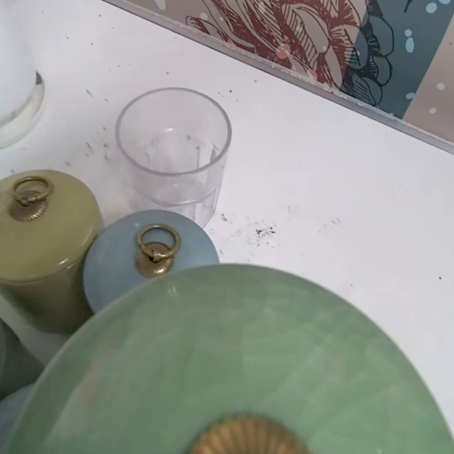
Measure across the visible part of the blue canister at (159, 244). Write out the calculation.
Physical size ≈ 7.3 cm
Edge pixels: (83, 275), (201, 227)
Apparent size = √((201 − 83)² + (275 − 227)²) = 127 px
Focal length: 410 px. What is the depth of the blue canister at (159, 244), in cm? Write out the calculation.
Depth = focal length × physical size / apparent size = 410 × 7.3 / 127 = 23.6 cm
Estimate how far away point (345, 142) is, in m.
0.429
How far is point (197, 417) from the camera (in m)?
0.065
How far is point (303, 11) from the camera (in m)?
0.489
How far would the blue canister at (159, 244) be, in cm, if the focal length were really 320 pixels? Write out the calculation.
Depth = focal length × physical size / apparent size = 320 × 7.3 / 127 = 18.4 cm
